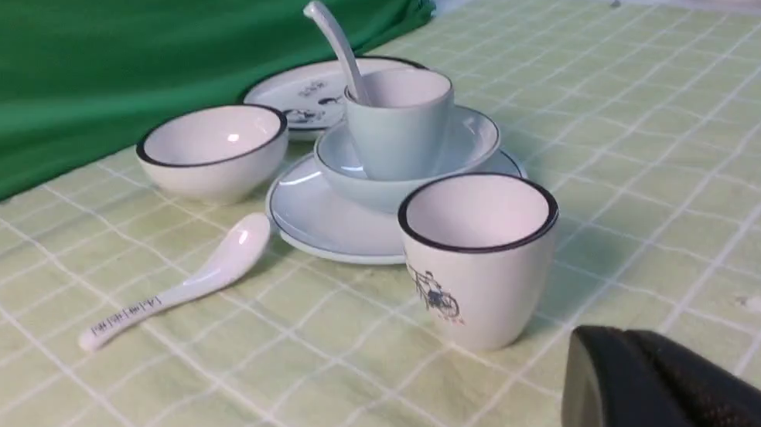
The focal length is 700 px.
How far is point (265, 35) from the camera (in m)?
0.743
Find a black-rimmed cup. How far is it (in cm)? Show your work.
Location: (478, 217)
Endpoints: (477, 173), (477, 349)
Size in the image = 349 - 173 = 176 px
Actual size ≈ 9.2 cm
Depth = focal length · actual size / size in the image = 700 · 9.2 / 176 = 36.6 cm
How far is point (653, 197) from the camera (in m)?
0.470
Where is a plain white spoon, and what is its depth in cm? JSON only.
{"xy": [234, 258], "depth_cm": 44.2}
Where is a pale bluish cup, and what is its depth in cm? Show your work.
Location: (399, 127)
Endpoints: (347, 124), (448, 124)
Size in the image = 448 - 347 = 101 px
Actual size ≈ 6.7 cm
Depth = focal length · actual size / size in the image = 700 · 6.7 / 101 = 46.4 cm
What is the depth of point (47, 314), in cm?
43.7
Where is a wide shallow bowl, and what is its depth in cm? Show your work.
Location: (196, 140)
Endpoints: (138, 154), (284, 154)
Size in the image = 284 - 138 = 146 px
Actual size ≈ 10.6 cm
Depth = focal length · actual size / size in the image = 700 · 10.6 / 146 = 50.8 cm
